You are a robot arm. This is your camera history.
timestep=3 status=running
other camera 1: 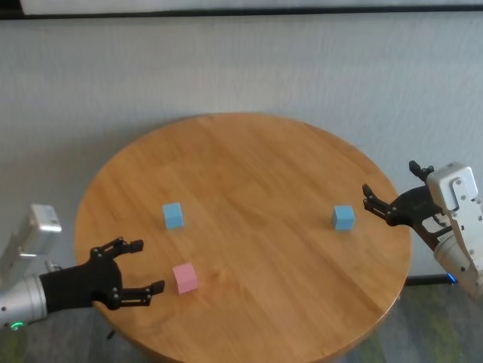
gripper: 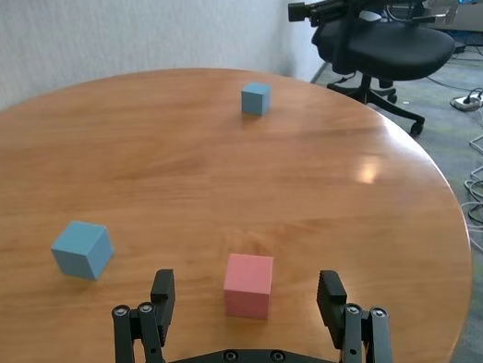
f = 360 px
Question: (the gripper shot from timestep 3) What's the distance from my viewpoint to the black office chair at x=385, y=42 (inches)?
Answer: Approx. 65.7 inches

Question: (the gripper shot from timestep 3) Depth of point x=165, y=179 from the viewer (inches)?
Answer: Approx. 14.7 inches

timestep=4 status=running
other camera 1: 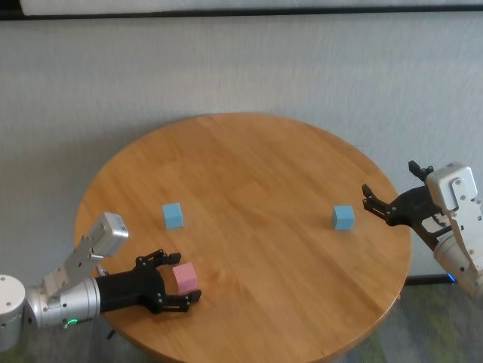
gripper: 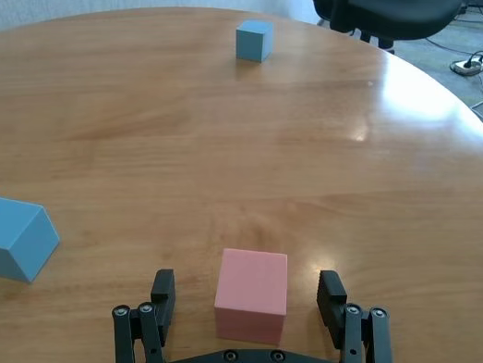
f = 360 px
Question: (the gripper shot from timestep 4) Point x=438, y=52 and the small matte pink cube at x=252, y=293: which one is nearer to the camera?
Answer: The small matte pink cube at x=252, y=293

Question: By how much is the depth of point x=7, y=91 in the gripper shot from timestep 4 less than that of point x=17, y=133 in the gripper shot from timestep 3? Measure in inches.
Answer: 4.6 inches

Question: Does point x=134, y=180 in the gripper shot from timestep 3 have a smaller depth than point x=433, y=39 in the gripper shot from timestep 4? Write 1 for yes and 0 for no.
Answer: 1

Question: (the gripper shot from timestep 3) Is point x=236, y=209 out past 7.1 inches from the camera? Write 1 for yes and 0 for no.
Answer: 1

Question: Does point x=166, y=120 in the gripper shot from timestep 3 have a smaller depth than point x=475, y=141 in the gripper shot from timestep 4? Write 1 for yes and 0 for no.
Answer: 0

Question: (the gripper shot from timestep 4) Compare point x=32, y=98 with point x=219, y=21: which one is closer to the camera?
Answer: Point x=32, y=98

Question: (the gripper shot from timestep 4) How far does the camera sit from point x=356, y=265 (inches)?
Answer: Approx. 7.9 inches

